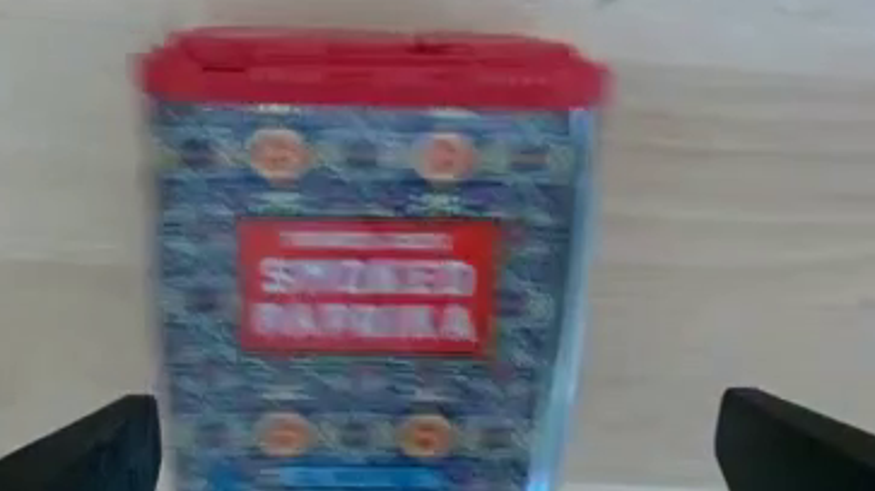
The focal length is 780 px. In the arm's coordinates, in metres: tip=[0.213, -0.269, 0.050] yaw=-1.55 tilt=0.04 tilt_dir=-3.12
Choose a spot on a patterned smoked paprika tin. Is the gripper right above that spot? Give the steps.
Patterned smoked paprika tin: pixel (374, 155)
Where the gripper would land: (430, 385)
Offset right in the image ~ -0.008 m
Offset up in the image ~ 0.035 m
Image right, in the arm's axes = (cos(yaw), sin(yaw)) = (cos(-1.55), sin(-1.55)) = (0.021, -1.000)
Image up, in the arm's axes = (-sin(yaw), cos(yaw)) = (1.000, 0.021)
Move = offset right * image right + offset up * image up = -0.008 * (0.021, -1.000) + 0.035 * (1.000, 0.021) = (0.035, 0.009) m
New position = tip + move = (0.213, -0.269) + (0.035, 0.009) = (0.248, -0.260) m
Distance to move = sqrt(0.035**2 + 0.009**2) = 0.036 m
Lined up (within 0.02 m)? 0.036 >= 0.02, so no
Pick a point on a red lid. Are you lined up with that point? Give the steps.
Red lid: pixel (220, 66)
Where the gripper would land: (430, 385)
Offset right in the image ~ -0.028 m
Offset up in the image ~ 0.047 m
Image right, in the arm's axes = (cos(yaw), sin(yaw)) = (cos(-1.55), sin(-1.55)) = (0.021, -1.000)
Image up, in the arm's axes = (-sin(yaw), cos(yaw)) = (1.000, 0.021)
Move = offset right * image right + offset up * image up = -0.028 * (0.021, -1.000) + 0.047 * (1.000, 0.021) = (0.046, 0.029) m
New position = tip + move = (0.213, -0.269) + (0.046, 0.029) = (0.259, -0.240) m
Distance to move = sqrt(0.046**2 + 0.029**2) = 0.054 m
Lined up (within 0.02 m)? 0.054 >= 0.02, so no
